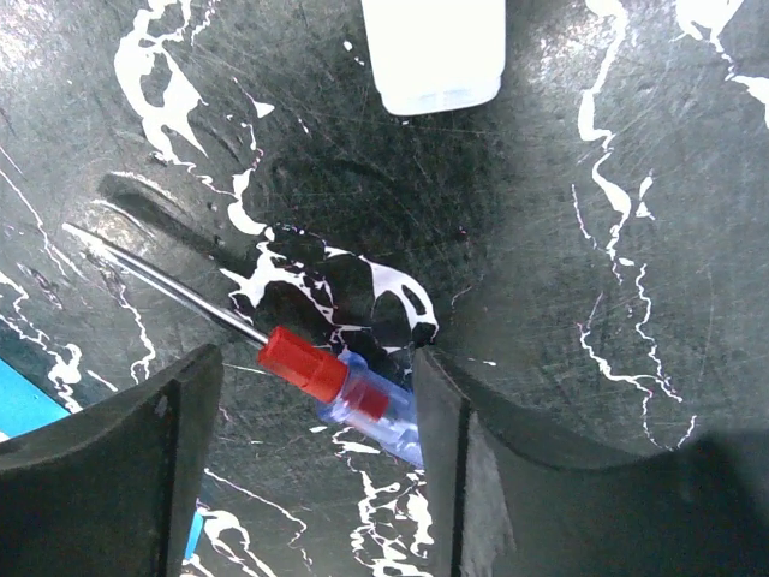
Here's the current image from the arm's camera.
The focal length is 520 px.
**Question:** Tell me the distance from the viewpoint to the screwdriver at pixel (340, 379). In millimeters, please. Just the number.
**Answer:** 140

